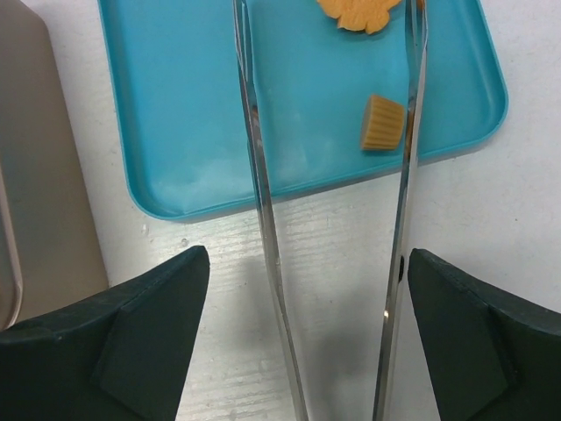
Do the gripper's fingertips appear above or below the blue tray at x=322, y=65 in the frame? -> below
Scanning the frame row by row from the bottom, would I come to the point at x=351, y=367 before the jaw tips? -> yes
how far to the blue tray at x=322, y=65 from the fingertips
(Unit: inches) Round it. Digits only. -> 4
